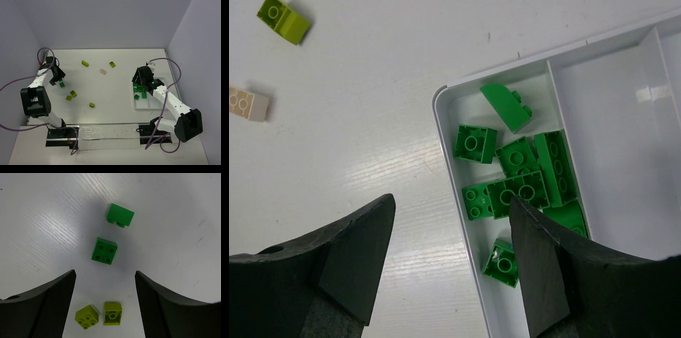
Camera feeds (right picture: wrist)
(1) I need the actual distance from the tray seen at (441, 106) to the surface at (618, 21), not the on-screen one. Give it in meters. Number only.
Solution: 0.175
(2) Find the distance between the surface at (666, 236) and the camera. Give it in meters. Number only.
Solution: 0.238
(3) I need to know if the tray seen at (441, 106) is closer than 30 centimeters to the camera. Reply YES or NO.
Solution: YES.
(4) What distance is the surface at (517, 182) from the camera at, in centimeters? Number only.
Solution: 23.6
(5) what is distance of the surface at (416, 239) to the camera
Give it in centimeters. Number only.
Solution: 29.7
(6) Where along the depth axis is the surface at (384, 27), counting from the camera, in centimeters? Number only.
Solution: 29.6
